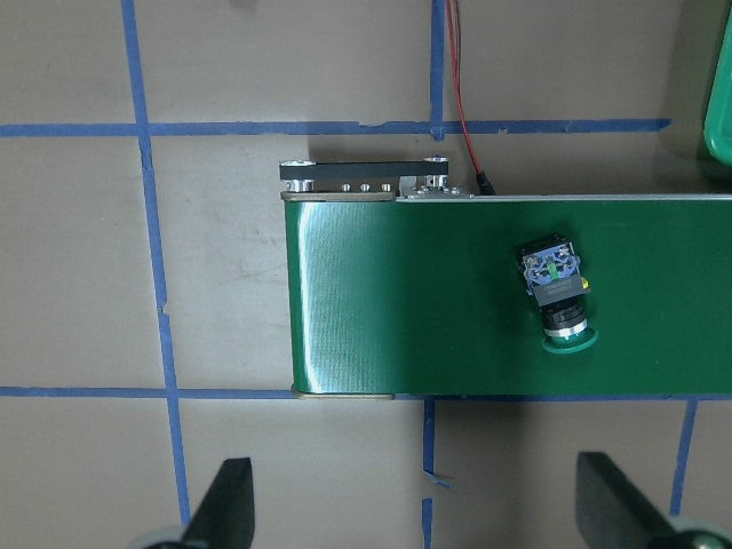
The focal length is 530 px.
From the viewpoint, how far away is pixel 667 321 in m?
0.39

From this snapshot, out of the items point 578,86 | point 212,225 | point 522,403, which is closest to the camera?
point 578,86

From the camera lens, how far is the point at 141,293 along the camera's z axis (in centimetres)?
47.2

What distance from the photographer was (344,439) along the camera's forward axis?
50.4cm

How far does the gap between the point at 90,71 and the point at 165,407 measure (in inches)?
11.81

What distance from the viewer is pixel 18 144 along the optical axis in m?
0.44

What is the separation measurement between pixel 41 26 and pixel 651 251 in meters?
0.49

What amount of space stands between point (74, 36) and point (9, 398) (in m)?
0.34

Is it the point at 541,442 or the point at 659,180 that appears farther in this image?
the point at 541,442

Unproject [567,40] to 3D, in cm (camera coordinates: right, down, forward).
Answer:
(15.3, -18.1, 40.7)

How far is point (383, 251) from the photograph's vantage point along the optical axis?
15.03 inches

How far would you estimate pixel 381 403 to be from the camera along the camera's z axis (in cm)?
49.3

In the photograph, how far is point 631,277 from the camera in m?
0.38

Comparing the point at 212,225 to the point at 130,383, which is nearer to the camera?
the point at 212,225

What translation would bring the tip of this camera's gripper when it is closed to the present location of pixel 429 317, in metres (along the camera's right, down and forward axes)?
(0.032, -0.027, 0.233)

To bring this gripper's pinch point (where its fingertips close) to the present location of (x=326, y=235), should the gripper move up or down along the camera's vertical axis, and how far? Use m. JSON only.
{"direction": "up", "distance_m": 0.087}

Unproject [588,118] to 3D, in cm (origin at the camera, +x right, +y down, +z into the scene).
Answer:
(17.4, -12.6, 42.2)

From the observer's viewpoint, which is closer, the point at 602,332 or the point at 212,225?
the point at 602,332

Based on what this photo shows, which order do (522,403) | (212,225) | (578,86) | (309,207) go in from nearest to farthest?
1. (309,207)
2. (578,86)
3. (212,225)
4. (522,403)

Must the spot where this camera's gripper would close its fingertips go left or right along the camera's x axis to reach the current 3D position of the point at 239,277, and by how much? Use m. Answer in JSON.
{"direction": "left", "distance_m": 0.126}

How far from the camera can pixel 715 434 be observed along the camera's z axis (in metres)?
0.49

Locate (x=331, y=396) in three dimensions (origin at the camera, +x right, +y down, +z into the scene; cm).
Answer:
(-2.9, 9.3, 41.1)

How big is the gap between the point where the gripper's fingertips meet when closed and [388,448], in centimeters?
36.1

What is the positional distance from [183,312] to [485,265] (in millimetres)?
270

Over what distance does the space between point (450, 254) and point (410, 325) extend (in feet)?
0.20

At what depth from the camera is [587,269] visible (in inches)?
15.03

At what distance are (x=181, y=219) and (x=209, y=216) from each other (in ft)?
0.08
